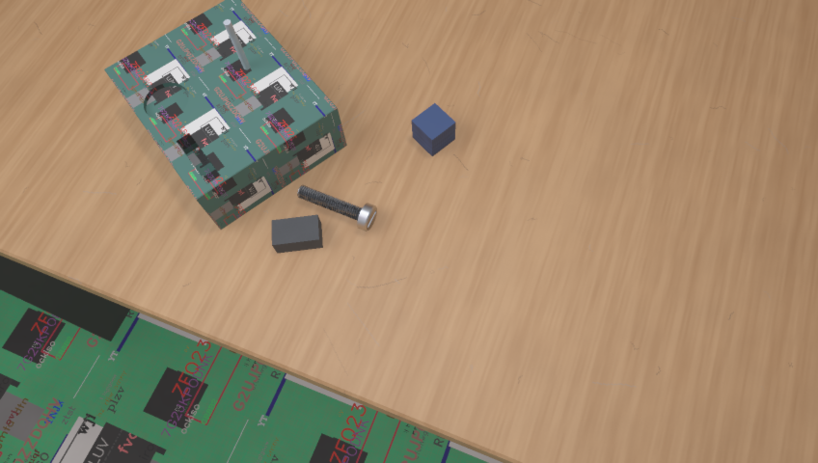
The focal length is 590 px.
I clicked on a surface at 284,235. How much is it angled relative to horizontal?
About 0 degrees
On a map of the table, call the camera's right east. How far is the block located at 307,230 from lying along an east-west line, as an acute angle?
About 6 degrees
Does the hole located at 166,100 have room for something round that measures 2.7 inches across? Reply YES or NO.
NO
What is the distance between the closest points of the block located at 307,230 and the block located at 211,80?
About 1.0 inches
